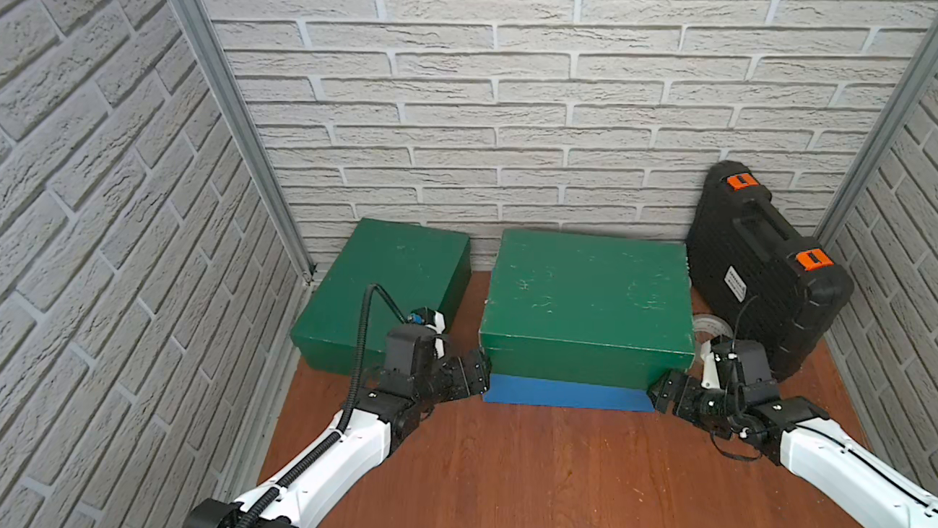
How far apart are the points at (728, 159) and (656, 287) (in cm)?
36.5
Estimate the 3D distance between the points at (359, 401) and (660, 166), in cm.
75.9
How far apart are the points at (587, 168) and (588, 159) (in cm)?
2.1
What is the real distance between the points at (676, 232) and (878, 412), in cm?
54.7
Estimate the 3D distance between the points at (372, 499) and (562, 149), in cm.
74.2
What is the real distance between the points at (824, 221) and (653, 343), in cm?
62.9
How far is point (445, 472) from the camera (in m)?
0.923
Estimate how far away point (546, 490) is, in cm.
90.1
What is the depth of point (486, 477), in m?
0.922
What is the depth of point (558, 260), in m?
0.919
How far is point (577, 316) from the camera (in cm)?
84.4
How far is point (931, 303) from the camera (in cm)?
87.9
